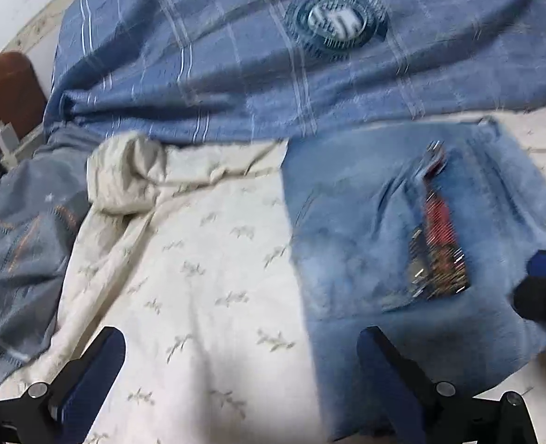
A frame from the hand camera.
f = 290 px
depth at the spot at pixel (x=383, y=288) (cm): 12.7
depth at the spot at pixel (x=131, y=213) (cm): 32.3
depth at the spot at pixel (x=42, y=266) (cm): 22.8
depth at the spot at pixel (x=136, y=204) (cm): 30.6
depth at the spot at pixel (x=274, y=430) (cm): 12.2
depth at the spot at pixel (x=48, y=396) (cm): 5.1
